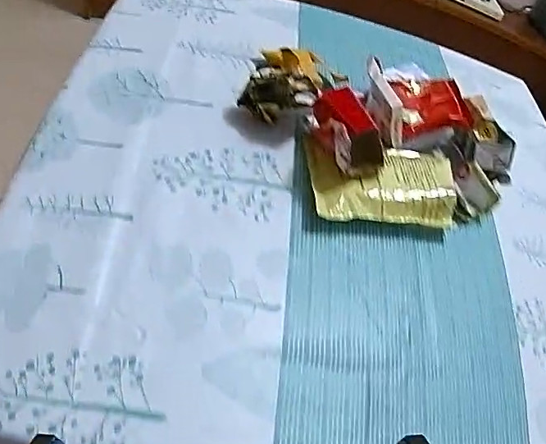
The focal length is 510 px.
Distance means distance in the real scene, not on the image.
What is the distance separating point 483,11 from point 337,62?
1545mm

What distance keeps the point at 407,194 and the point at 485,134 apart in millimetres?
153

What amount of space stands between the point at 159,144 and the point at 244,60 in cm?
18.6

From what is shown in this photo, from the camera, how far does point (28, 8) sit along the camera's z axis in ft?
5.73

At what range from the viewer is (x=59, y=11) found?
1.76 meters

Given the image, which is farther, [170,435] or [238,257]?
[238,257]

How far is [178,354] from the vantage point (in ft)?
1.10

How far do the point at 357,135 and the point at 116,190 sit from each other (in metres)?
0.21

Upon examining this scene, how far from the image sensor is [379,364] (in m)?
0.37

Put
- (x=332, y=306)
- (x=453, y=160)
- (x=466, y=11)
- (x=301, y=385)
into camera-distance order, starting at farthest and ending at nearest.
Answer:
1. (x=466, y=11)
2. (x=453, y=160)
3. (x=332, y=306)
4. (x=301, y=385)

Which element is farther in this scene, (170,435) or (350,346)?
(350,346)

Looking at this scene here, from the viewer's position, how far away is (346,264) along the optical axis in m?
0.42

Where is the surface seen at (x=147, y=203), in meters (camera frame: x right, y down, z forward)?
(-0.103, -0.016, 0.411)

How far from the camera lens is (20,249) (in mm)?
356

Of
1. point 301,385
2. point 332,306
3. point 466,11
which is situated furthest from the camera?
point 466,11

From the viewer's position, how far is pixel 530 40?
182.9cm

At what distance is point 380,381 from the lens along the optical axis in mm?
361

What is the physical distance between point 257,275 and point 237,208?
0.222 ft

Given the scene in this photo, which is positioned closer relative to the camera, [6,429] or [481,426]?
[6,429]

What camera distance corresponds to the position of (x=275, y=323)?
369 millimetres

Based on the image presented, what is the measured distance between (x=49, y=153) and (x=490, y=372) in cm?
43.1

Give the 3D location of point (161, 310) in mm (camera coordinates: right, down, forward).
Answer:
(-80, 63, 353)

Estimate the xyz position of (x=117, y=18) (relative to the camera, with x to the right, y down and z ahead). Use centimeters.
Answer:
(-18.8, -26.6, 58.8)
